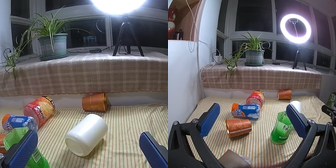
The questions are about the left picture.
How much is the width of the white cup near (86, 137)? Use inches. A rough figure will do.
3
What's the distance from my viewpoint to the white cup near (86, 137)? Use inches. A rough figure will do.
10
